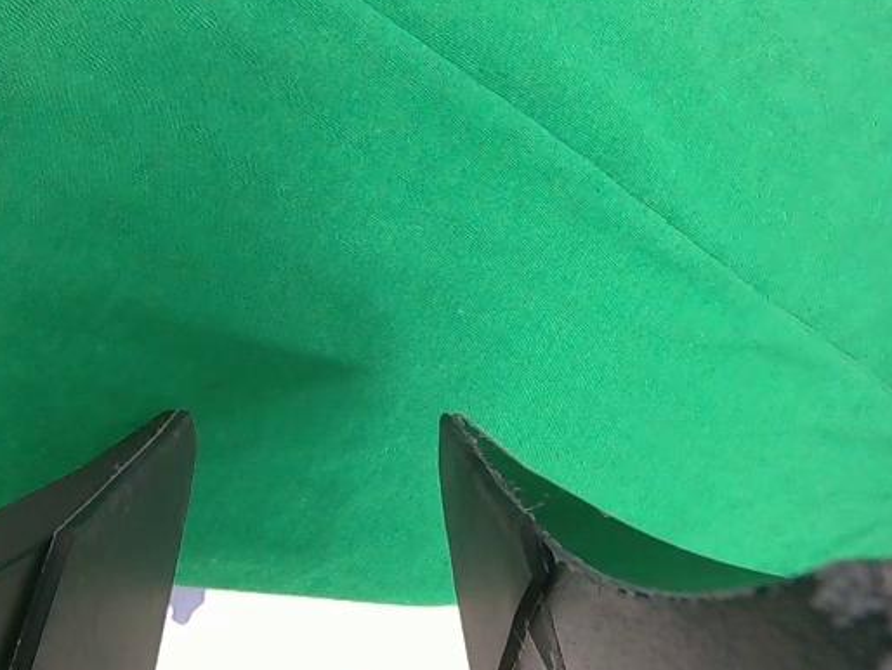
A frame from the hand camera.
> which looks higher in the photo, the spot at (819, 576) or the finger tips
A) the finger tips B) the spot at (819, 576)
A) the finger tips
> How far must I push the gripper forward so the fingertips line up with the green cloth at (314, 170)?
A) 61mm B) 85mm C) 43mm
C) 43mm
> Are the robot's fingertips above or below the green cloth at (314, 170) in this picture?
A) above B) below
B) below
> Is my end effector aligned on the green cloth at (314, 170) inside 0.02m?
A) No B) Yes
A) No
